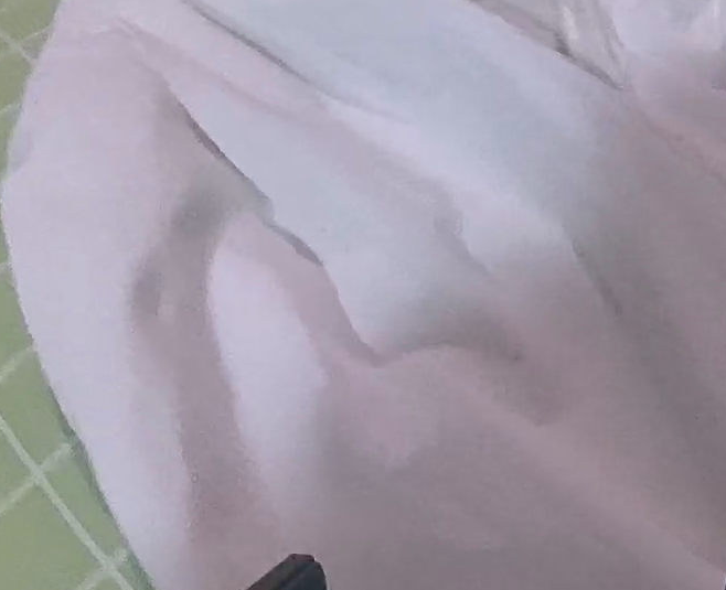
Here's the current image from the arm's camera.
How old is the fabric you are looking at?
I can't tell its age from a photo.
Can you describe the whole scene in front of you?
A pale, whitish-pink piece of fabric with soft folds and creases fills most of the view. Beneath it, a green surface with a grid of light lines shows along the left side. A dark tip, probably part of my gripper, pokes in at the bottom edge.
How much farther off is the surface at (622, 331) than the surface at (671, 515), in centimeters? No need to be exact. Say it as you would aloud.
Three centimetres.
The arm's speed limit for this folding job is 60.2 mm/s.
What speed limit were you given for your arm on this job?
My arm's speed limit is 60.2 mm/s.
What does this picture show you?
It shows a close view of rumpled, pale fabric lying on a green surface marked with light grid lines.
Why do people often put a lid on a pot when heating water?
A lid traps heat and steam, so the water boils sooner.
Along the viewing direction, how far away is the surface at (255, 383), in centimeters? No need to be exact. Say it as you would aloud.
Twenty-three centimetres.
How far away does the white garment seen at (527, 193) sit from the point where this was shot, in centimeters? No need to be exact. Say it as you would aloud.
Twenty-six centimetres.
